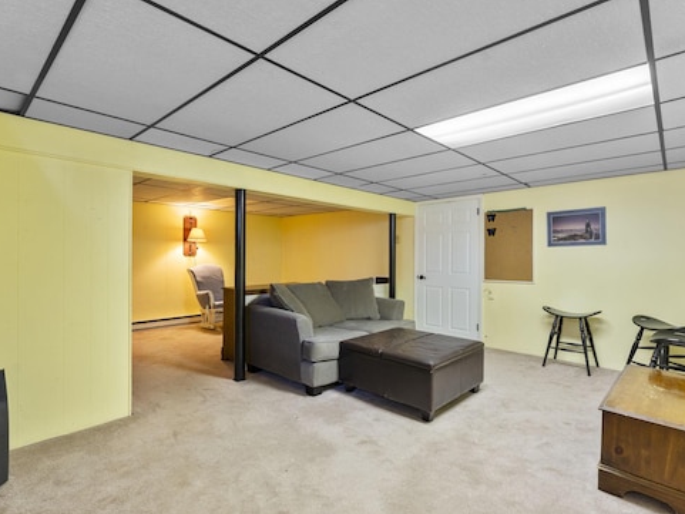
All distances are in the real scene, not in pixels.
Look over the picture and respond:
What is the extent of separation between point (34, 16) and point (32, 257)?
156 centimetres

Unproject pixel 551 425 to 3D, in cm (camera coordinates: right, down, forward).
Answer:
(149, 120, 268)

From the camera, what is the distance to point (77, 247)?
249 cm

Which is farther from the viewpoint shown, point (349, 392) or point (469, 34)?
point (349, 392)

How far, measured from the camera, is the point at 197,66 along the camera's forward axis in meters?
1.70

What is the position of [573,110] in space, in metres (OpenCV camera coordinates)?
(1.35, -0.86, 2.23)

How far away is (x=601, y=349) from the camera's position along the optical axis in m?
4.11

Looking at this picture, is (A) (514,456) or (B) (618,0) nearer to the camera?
(B) (618,0)

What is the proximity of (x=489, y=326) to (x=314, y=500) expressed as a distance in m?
3.80

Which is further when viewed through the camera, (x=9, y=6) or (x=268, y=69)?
(x=268, y=69)

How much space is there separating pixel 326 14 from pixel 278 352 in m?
2.83

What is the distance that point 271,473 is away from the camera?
2028mm

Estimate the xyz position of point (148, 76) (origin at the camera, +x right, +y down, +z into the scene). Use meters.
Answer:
(-0.94, -0.87, 1.79)

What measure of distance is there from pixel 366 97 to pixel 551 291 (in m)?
3.60

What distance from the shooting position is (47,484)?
6.18ft

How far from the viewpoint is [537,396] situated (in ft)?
10.6

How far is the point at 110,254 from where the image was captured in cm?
263

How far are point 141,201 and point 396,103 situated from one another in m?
5.27

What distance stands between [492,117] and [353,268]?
4.42 m

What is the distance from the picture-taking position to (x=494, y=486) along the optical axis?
6.43ft

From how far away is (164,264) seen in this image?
20.9 feet

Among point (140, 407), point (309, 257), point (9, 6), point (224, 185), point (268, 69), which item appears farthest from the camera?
point (309, 257)

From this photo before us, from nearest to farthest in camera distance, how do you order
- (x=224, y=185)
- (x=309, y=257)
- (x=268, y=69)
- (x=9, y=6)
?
(x=9, y=6), (x=268, y=69), (x=224, y=185), (x=309, y=257)
